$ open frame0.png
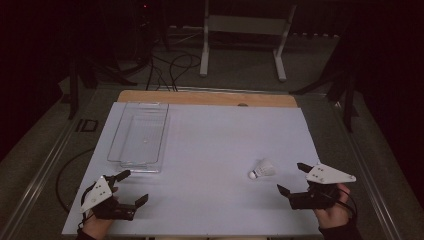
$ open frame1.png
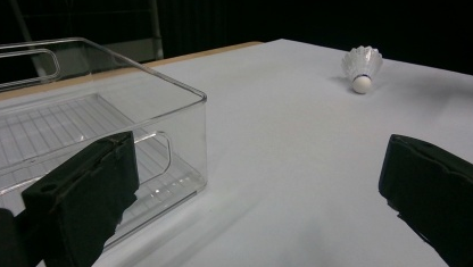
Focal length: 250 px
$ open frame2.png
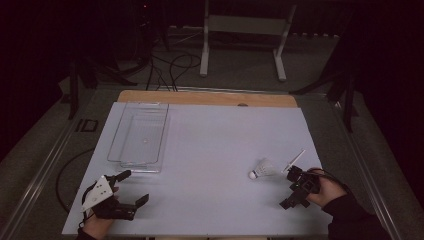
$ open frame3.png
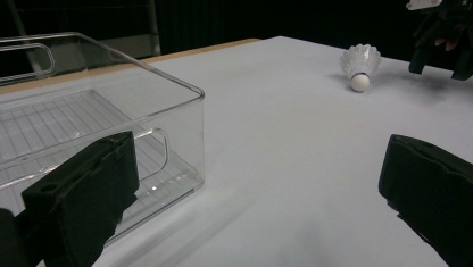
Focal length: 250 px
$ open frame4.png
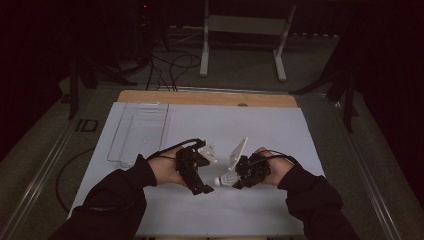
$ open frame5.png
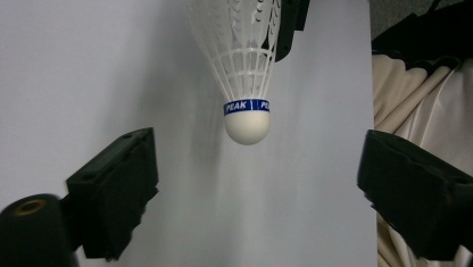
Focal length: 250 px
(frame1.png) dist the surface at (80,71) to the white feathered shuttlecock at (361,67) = 0.413 m.
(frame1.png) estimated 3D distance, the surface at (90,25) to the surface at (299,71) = 1.342 m.
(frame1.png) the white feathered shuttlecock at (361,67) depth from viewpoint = 0.393 m.
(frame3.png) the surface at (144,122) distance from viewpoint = 0.131 m.
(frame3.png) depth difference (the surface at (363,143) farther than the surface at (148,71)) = 0.061 m.
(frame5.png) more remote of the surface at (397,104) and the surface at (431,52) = The surface at (431,52).
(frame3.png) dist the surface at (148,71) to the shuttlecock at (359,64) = 0.335 m.
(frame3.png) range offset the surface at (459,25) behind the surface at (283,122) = 0.078 m.
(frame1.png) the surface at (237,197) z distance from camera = 0.196 m.
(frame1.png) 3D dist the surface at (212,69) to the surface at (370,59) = 0.269 m.
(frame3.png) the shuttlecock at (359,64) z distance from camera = 0.392 m.
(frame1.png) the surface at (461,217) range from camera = 0.061 m.
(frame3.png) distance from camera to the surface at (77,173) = 0.061 m.
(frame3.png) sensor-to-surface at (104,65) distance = 0.272 m.
